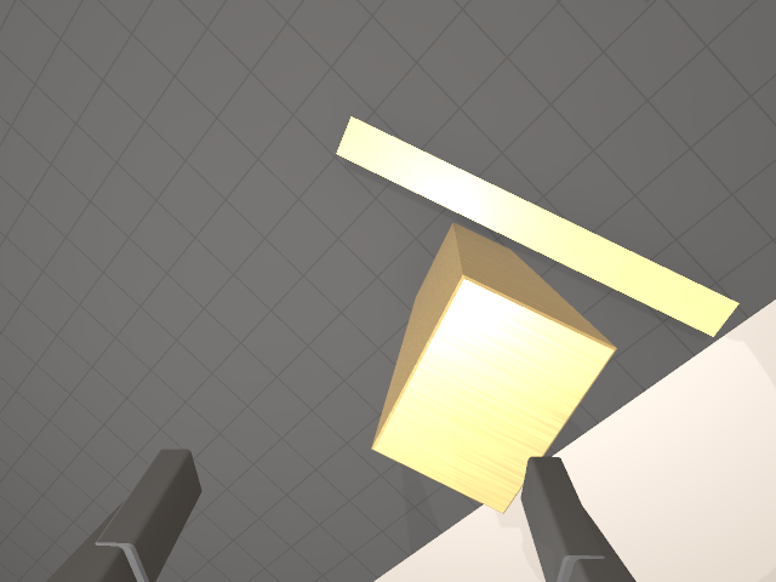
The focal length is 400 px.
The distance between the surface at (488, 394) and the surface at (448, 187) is 18 cm.
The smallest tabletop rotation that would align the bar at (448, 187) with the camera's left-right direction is 25 degrees.
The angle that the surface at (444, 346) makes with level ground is 0 degrees.
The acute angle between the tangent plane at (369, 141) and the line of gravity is 90 degrees.
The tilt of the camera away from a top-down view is 16 degrees.
